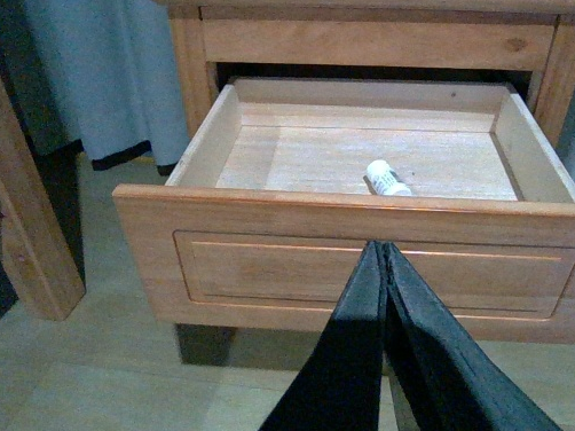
If the hand keeps moving straight where it points, how far until the fingertips are level with the open drawer seen at column 369, row 209? Measure in cm. A rough figure will do. Answer: 17 cm
